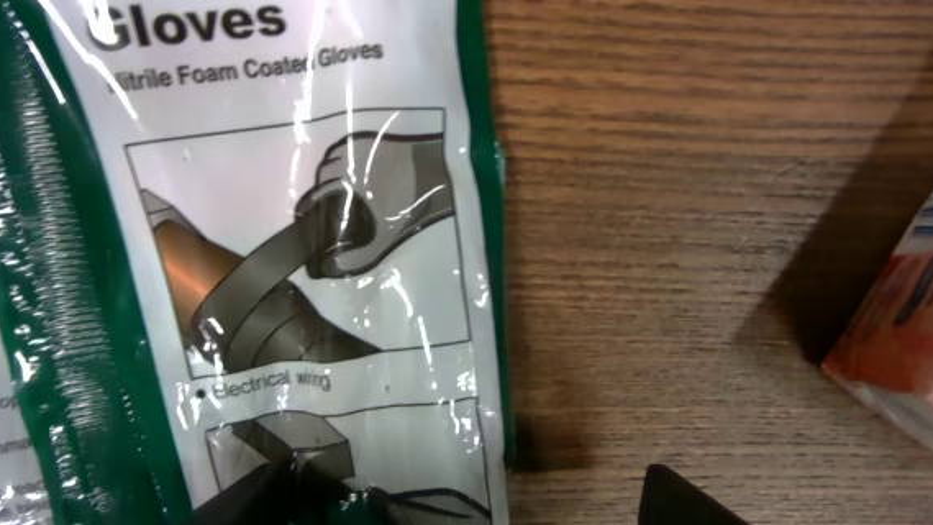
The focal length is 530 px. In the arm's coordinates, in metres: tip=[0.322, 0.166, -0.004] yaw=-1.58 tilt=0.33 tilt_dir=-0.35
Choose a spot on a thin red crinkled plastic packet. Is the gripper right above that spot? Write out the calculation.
Thin red crinkled plastic packet: pixel (912, 355)
Where the gripper would land: (461, 483)
Gap right in the image ~ 0.074 m
Gap up in the image ~ 0.026 m
Image right, in the arm's axes = (cos(yaw), sin(yaw)) = (cos(-1.58), sin(-1.58)) = (-0.009, -1.000)
Image up, in the arm's axes = (-sin(yaw), cos(yaw)) = (1.000, -0.009)
Move = gap right * image right + gap up * image up = 0.074 * (-0.009, -1.000) + 0.026 * (1.000, -0.009) = (0.025, -0.074) m
Target = tip + move = (0.322, 0.166) + (0.025, -0.074) = (0.347, 0.092) m
Length of the move = sqrt(0.025**2 + (-0.074)**2) = 0.078 m
Lined up (within 0.02 m)? 0.078 >= 0.02, so no
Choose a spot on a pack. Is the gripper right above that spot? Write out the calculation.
Pack: pixel (230, 156)
Where the gripper would land: (461, 483)
Gap right in the image ~ -0.040 m
Gap up in the image ~ 0.058 m
Image right, in the arm's axes = (cos(yaw), sin(yaw)) = (cos(-1.58), sin(-1.58)) = (-0.009, -1.000)
Image up, in the arm's axes = (-sin(yaw), cos(yaw)) = (1.000, -0.009)
Move = gap right * image right + gap up * image up = -0.040 * (-0.009, -1.000) + 0.058 * (1.000, -0.009) = (0.058, 0.039) m
Target = tip + move = (0.322, 0.166) + (0.058, 0.039) = (0.380, 0.205) m
Length of the move = sqrt(0.058**2 + 0.039**2) = 0.070 m
Lined up (within 0.02 m)? 0.070 >= 0.02, so no
